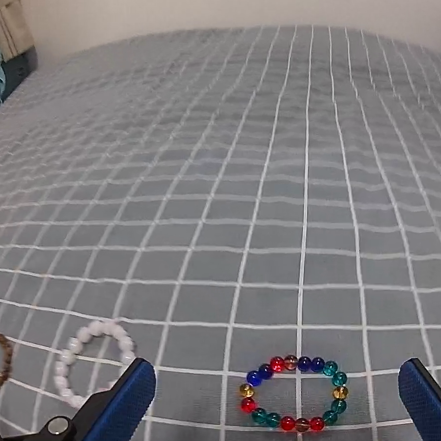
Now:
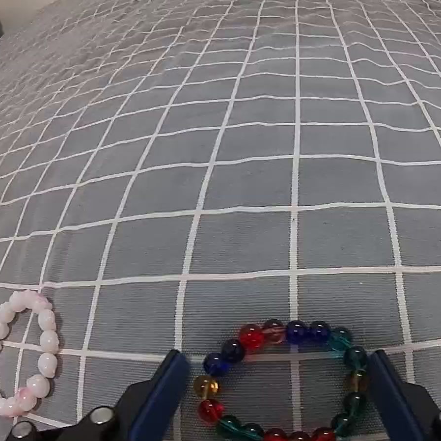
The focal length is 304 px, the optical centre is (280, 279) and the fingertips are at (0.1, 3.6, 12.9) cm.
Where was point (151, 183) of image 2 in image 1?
[203, 260]
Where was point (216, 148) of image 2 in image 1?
[249, 239]
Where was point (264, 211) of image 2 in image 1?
[282, 287]
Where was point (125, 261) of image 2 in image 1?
[187, 311]
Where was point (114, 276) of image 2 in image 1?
[179, 320]
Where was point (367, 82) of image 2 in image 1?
[357, 189]
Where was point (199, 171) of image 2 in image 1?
[238, 255]
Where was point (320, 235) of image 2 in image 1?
[316, 305]
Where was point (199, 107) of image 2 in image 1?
[234, 203]
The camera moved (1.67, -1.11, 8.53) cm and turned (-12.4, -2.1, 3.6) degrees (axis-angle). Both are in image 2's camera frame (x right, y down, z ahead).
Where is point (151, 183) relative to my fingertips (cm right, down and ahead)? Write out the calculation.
In image 1: (203, 260)
Lens distortion: too large to triangulate
Depth by eye ≈ 16.0 cm
Right of the camera ≈ -7.6 cm
Down from the camera ≈ -5.6 cm
From the fingertips = (right, down, depth) - fingertips = (-7.6, -5.6, 16.0) - (0.1, 3.6, 12.9) = (-7.7, -9.2, 3.1) cm
Would the fingertips close on that exact spot? no
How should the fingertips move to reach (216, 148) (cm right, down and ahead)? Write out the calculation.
In image 1: (249, 239)
Lens distortion: too large to triangulate
Depth by eye ≈ 17.1 cm
Right of the camera ≈ -3.9 cm
Down from the camera ≈ -8.1 cm
From the fingertips = (right, down, depth) - fingertips = (-3.9, -8.1, 17.1) - (0.1, 3.6, 12.9) = (-4.0, -11.7, 4.2) cm
Would the fingertips close on that exact spot? no
